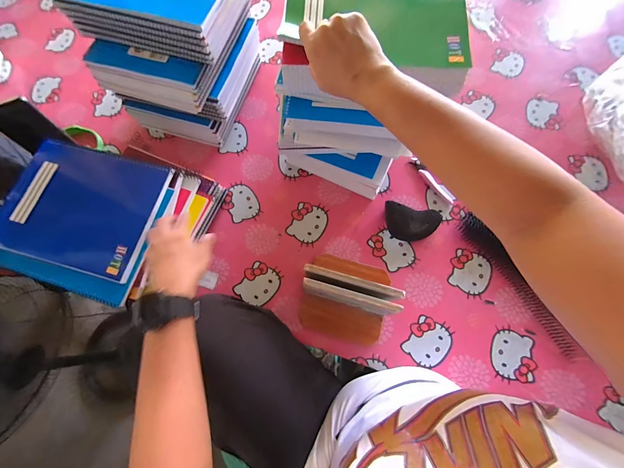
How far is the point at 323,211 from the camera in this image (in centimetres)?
55.3

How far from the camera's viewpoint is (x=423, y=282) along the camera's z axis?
50.7cm

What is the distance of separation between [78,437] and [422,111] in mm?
1810

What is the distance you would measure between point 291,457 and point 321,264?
289 mm

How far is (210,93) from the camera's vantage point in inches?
19.35

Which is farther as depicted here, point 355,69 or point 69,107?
point 69,107

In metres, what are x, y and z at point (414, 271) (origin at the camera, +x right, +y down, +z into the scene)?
(0.193, 0.071, 0.514)

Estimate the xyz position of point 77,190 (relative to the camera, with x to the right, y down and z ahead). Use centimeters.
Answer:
(-43.0, -8.1, 50.3)

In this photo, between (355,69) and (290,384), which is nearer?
(355,69)

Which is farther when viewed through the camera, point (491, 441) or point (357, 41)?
point (357, 41)

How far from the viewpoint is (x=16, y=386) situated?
2.037ft

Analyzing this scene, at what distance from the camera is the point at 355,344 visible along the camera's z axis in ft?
1.58

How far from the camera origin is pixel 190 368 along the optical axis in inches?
12.00

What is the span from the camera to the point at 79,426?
1229mm

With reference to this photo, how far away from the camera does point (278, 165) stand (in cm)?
58.6

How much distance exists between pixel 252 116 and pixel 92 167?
0.33 meters

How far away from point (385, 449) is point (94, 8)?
0.67m

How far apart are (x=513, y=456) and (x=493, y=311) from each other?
0.34 meters

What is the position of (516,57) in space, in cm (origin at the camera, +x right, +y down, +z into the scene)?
(47.8, -41.1, 64.0)

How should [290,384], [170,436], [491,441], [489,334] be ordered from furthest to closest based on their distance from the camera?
[489,334] > [290,384] > [170,436] > [491,441]

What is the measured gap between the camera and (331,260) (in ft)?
1.71

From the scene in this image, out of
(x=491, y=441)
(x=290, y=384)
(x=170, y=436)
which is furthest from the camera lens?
(x=290, y=384)

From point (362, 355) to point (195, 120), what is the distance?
1.783 feet
